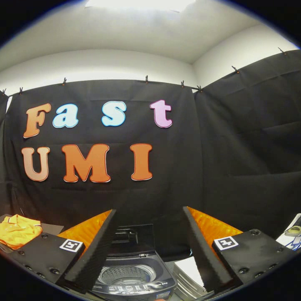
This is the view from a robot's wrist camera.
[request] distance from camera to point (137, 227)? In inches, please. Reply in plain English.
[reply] Measured from the camera, point (137, 227) is 19.9 inches away.
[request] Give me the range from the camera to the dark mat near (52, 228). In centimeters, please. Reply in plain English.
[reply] Relative to the camera, the dark mat near (52, 228) sits at a depth of 38.0 centimeters.
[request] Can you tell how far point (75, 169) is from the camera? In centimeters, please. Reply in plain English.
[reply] The range from the camera to point (75, 169) is 87.1 centimeters.
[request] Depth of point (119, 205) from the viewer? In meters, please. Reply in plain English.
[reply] From where the picture was taken, point (119, 205) is about 0.908 meters away.
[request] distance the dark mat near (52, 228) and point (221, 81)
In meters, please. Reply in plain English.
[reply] The straight-line distance between the dark mat near (52, 228) and point (221, 81) is 1.814 meters.
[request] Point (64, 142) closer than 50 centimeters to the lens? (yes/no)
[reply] No.
